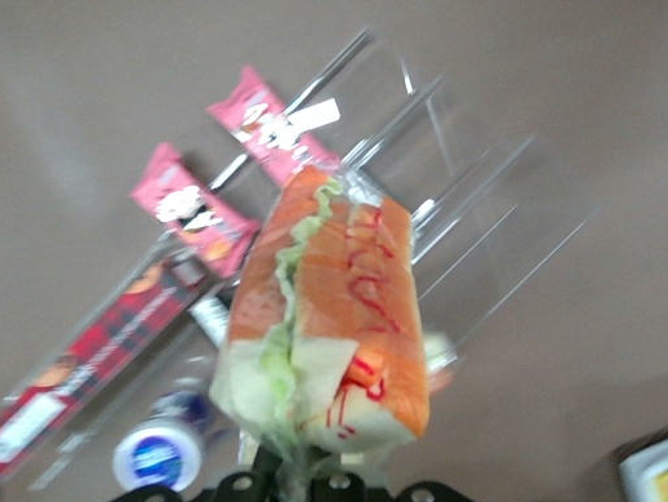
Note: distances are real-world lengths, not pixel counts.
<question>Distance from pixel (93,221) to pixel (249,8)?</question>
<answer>approx. 0.26 metres</answer>
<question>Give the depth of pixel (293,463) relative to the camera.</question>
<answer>approx. 0.12 metres</answer>
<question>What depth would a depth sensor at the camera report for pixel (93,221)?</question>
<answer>approx. 0.51 metres</answer>
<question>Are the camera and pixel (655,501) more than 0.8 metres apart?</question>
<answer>no</answer>
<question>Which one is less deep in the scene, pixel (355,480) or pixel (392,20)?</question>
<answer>pixel (355,480)</answer>
